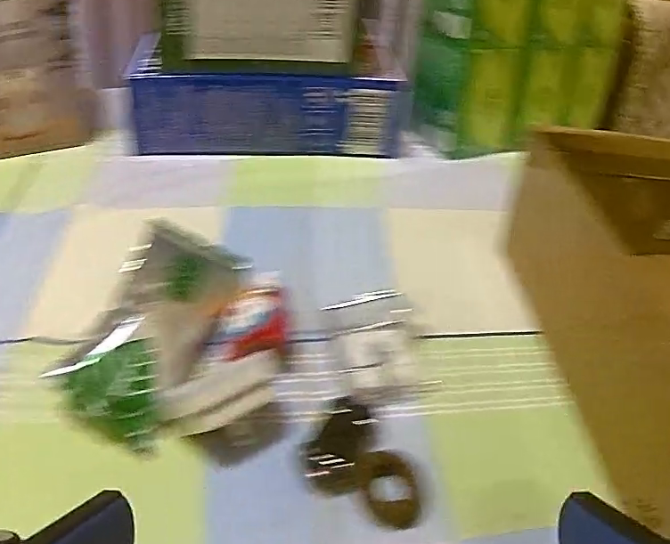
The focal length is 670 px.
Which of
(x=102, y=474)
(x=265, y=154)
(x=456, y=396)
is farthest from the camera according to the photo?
(x=265, y=154)

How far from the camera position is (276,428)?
0.42 meters

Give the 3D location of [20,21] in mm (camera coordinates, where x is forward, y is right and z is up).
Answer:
(577, -309, 254)

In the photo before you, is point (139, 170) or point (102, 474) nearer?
point (102, 474)

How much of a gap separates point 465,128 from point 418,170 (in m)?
0.07

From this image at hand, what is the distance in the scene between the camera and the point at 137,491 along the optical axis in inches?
14.68

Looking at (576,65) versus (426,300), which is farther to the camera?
(576,65)

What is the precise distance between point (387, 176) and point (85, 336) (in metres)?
0.35

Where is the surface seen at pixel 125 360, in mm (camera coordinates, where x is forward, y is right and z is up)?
(412, -135, -55)

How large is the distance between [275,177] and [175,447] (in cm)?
33.6

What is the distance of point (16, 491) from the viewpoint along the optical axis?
36.1 centimetres

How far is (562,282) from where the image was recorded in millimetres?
475

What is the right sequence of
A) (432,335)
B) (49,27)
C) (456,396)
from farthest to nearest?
(49,27), (432,335), (456,396)

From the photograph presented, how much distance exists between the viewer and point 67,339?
46.6 centimetres

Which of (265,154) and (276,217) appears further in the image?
(265,154)

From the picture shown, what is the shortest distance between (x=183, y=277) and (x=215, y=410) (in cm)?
13.5

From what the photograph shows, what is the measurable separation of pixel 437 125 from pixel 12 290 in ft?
1.55

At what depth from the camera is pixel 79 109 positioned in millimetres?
663

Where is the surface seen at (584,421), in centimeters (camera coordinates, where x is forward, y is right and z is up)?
(44.1, 17.6, -10.3)

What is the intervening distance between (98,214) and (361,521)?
0.38 metres

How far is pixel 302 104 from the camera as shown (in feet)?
2.18

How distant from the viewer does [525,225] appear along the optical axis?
1.786 ft

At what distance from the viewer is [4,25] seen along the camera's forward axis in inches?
22.52
